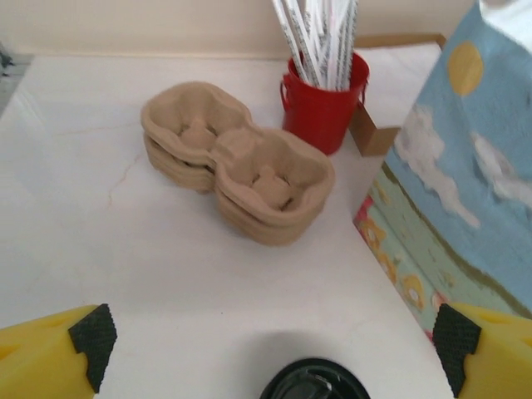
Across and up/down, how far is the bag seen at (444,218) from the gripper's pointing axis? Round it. Right by 13 cm, down by 4 cm
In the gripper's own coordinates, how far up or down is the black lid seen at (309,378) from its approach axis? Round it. Down by 17 cm
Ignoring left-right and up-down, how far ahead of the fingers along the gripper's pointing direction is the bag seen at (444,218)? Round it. 14 cm
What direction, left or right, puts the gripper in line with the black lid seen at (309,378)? Right
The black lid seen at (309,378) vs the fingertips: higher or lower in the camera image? Lower
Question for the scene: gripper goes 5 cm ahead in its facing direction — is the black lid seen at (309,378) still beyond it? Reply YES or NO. YES
